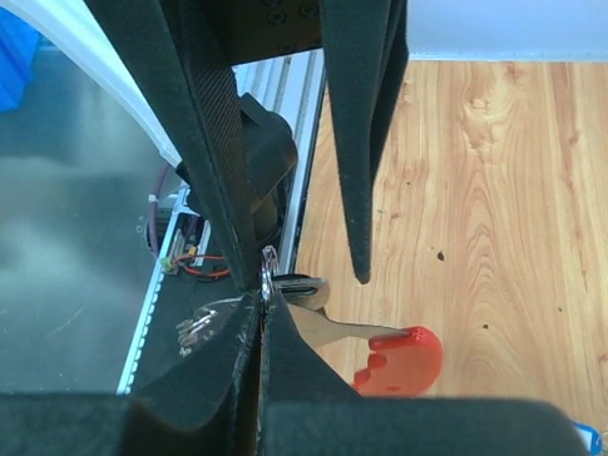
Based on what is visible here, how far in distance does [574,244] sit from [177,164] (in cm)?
35.0

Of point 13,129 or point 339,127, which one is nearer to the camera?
point 339,127

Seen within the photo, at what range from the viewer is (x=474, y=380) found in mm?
430

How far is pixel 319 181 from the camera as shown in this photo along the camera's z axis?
0.549 metres

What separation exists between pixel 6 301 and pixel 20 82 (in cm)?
29.6

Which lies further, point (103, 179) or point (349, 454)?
point (103, 179)

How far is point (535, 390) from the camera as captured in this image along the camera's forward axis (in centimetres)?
42.2

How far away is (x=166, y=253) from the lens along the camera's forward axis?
1.706ft

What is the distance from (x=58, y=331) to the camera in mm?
487

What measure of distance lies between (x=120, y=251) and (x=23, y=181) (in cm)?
16.5

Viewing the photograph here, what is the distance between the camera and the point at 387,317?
466 millimetres

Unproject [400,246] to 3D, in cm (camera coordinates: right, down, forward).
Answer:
(8.9, 1.7, 50.1)

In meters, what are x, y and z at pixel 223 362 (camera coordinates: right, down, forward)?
(-0.014, 0.023, 0.092)

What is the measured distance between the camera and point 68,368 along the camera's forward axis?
467 mm

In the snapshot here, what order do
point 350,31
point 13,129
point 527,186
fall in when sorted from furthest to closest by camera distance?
1. point 13,129
2. point 527,186
3. point 350,31

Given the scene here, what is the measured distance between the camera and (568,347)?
0.436 metres

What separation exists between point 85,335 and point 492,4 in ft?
1.838

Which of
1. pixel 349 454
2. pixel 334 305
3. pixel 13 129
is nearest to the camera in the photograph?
pixel 349 454

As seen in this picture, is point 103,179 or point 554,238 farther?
point 103,179

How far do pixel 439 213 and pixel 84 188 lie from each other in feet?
1.216

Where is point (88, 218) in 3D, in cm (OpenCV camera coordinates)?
(-22.4, -1.0, 55.3)

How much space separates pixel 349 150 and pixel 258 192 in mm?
287

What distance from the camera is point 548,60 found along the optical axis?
603mm
